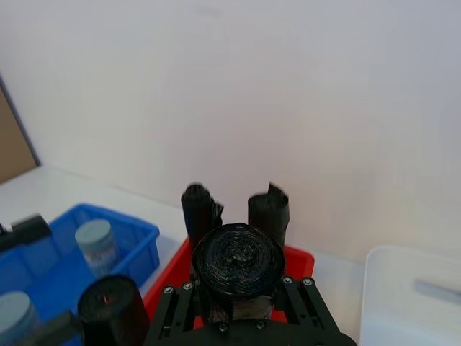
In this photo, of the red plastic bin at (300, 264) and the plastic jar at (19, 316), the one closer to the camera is the plastic jar.
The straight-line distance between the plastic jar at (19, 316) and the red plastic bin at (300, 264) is 33 cm.
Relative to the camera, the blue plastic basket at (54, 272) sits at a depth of 45 cm.
